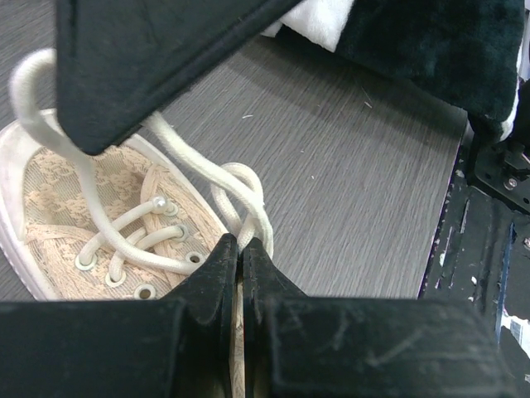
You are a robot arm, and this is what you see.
Test item: indicate whether the shoe at (107, 227) is located left or right of the gripper. -> From what I can see, left.
How much more must the gripper move forward for its fingers to be level with the shoe at (107, 227), in cm? -> Roughly 0.6 centimetres.
